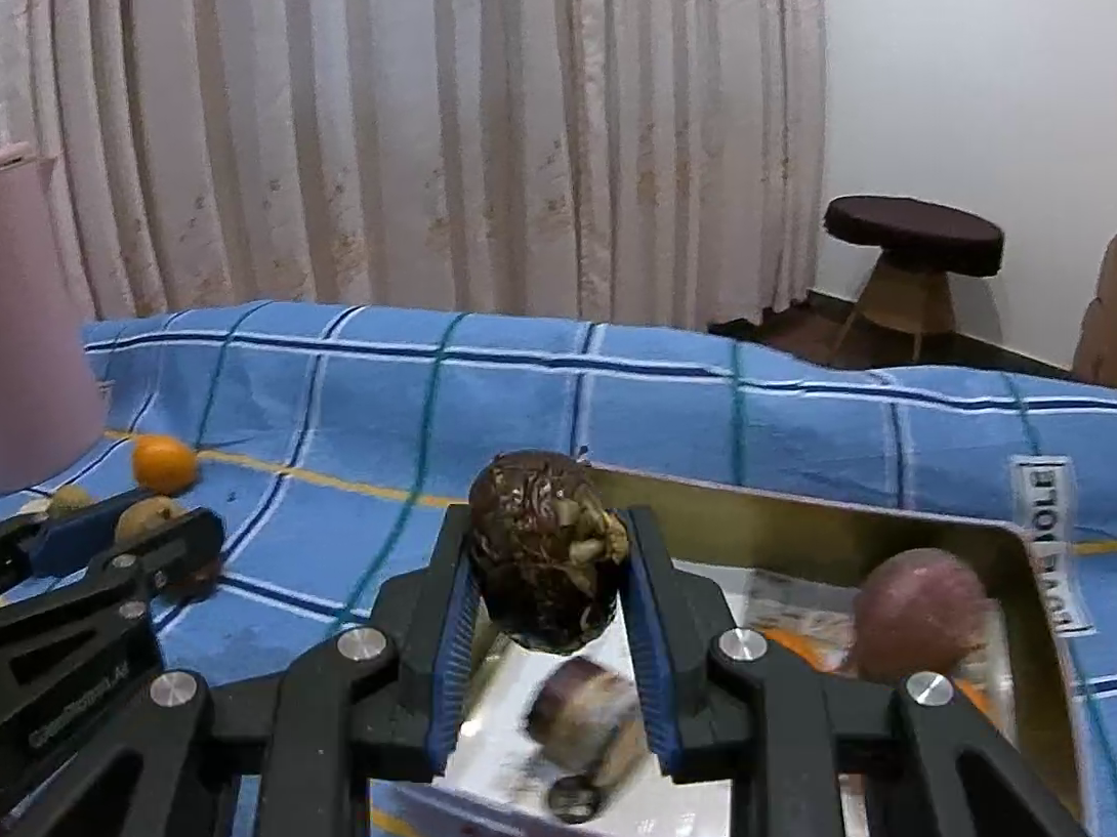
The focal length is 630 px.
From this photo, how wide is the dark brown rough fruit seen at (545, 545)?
approximately 1.1 inches
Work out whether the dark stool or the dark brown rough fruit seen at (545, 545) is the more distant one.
the dark stool
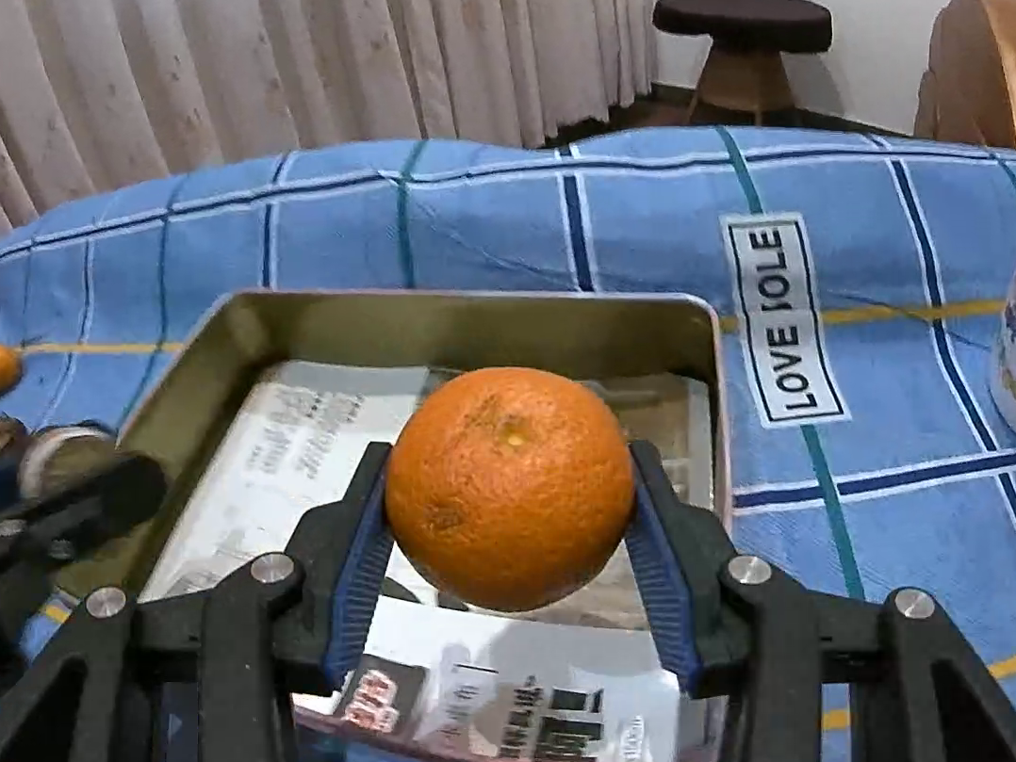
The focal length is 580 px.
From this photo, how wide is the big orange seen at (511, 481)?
approximately 1.7 inches
